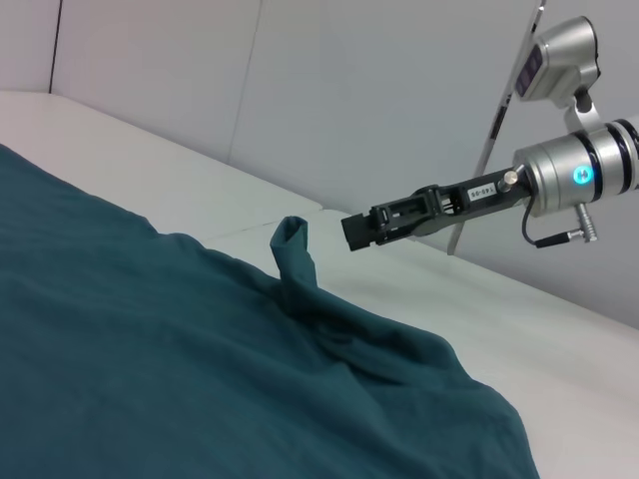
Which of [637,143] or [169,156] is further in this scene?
[169,156]

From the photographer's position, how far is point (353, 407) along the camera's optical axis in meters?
0.381

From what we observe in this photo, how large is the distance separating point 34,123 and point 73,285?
20.29 inches

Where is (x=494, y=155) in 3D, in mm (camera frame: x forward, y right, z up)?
(789, 235, 115)

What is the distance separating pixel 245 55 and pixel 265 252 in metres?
0.410

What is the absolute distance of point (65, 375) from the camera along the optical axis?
0.361m

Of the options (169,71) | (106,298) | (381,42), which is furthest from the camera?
(169,71)

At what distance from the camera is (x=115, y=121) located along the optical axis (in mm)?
1015

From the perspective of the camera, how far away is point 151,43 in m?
0.989

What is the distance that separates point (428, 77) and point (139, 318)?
1.777ft

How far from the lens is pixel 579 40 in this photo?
0.474 m

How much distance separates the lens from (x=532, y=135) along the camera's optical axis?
2.511 feet

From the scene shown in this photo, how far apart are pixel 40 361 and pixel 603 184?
1.405 feet

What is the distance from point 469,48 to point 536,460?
0.542 metres

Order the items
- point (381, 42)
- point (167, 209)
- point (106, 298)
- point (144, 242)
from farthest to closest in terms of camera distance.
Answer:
point (381, 42), point (167, 209), point (144, 242), point (106, 298)

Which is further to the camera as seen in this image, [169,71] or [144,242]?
[169,71]

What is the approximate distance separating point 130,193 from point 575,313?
537mm

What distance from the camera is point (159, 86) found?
998 millimetres

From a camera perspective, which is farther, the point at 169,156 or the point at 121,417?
the point at 169,156

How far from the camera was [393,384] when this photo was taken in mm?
431

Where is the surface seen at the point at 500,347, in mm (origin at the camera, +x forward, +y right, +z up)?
(567, 174, -97)

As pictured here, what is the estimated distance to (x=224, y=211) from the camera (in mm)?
737

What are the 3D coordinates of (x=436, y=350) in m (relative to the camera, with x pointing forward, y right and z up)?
(0.453, 0.092, -0.080)
